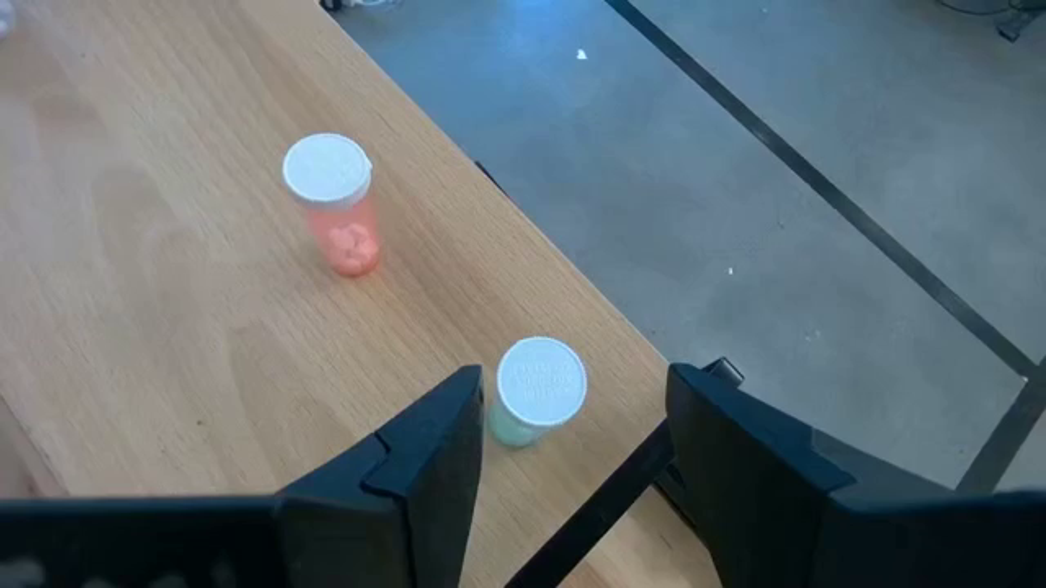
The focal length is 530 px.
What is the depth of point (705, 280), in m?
1.43
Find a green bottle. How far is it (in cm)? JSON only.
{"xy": [538, 392], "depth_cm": 15.1}
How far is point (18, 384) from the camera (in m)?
0.18
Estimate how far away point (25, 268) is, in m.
0.20
